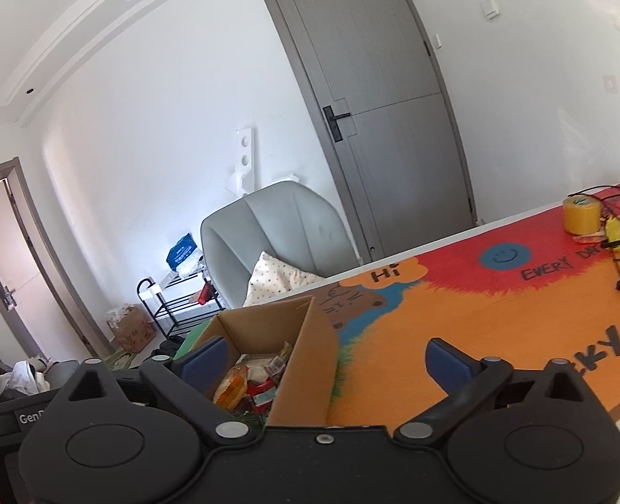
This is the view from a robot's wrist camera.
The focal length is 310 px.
[request] Is the spot at (421, 134) nearer the camera than the spot at (307, 396) is?
[reply] no
[request] what is distance of the spot at (527, 318) to the camera
(Unit: centimeters)
[reply] about 31cm
[request] which is nearer, the spot at (143, 291) or the spot at (270, 31)
[reply] the spot at (270, 31)
[request] For my depth test, please say which of the spot at (273, 52) and the spot at (320, 264) is the farther object.
[reply] the spot at (273, 52)
[request] How far do you reckon the spot at (143, 291) is from the spot at (270, 31)? (Unit: centimeters)
[reply] about 198cm
[request] How far apart, point to point, are the spot at (527, 318) and the spot at (307, 396)? (Unit: centimeters)
[reply] about 28cm
[request] need distance the spot at (421, 134) to the spot at (273, 52)
(Unit: centimeters)
[reply] about 103cm
